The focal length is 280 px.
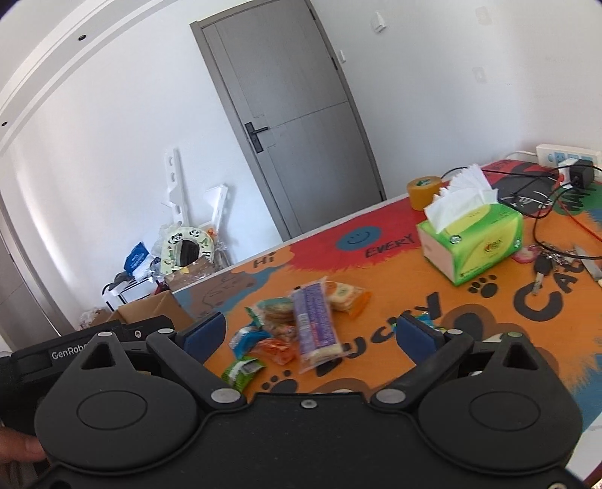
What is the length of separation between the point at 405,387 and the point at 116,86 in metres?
2.363

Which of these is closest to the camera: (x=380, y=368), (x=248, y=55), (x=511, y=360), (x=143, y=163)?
(x=511, y=360)

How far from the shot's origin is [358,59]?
1.344m

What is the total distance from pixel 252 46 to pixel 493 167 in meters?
1.738

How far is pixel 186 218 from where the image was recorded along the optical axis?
6.052 ft

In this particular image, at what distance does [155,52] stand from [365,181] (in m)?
1.869

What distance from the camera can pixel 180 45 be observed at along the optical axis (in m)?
1.446

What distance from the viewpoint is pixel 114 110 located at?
1531mm

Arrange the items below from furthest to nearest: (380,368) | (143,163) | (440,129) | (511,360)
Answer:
(143,163) > (440,129) > (380,368) > (511,360)

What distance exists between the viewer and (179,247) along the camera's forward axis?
5.547 feet

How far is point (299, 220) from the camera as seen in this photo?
81.07 inches

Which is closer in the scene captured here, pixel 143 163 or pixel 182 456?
pixel 182 456

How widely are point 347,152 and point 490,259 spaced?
1755 mm

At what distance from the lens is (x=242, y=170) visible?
1.866 metres

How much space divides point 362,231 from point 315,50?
1700 millimetres

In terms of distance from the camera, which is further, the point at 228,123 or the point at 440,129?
the point at 228,123

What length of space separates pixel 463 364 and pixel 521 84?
2.512 feet

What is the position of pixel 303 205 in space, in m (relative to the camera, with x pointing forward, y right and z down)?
(2.023, -0.041, -0.309)

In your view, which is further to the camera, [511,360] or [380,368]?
[380,368]

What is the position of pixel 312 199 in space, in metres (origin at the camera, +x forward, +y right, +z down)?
(2.016, 0.022, -0.349)

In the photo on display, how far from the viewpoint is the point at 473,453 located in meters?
0.034

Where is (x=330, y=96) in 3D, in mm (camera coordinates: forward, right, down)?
(1752, 149, -1053)

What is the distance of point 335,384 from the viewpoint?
0.270 metres
